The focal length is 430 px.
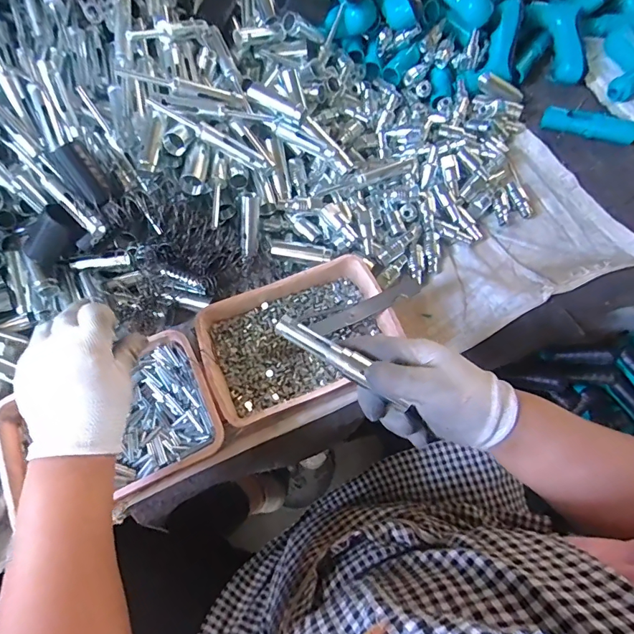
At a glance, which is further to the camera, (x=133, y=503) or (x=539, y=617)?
(x=133, y=503)

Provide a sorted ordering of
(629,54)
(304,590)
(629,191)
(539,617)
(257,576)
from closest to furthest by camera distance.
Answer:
(539,617) < (304,590) < (257,576) < (629,191) < (629,54)

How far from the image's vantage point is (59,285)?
1.537 ft

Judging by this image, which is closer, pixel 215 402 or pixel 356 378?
pixel 356 378

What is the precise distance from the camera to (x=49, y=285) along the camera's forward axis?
0.46 metres

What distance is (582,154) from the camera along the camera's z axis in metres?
0.61

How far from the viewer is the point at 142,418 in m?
0.43

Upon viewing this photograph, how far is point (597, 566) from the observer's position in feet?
0.84

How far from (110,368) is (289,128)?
13.34 inches

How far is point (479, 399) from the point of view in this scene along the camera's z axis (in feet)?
1.04

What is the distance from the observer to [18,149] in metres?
0.45

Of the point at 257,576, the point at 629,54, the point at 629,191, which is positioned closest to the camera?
the point at 257,576

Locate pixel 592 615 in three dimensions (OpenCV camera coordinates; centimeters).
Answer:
(14.1, 15.4, 21.5)

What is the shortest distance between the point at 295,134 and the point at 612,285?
1.330 ft

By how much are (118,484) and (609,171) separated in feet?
2.37

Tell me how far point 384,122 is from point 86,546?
1.919 feet

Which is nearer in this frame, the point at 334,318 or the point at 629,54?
the point at 334,318

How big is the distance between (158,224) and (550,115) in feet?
1.88

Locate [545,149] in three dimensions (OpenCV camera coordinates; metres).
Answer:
(0.323, -0.236, 0.621)

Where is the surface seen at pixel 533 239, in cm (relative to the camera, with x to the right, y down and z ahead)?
(27.7, -9.8, 55.4)

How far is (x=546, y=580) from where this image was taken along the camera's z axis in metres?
0.25

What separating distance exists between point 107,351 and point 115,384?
2.5cm

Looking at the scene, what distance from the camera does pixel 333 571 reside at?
0.41 m
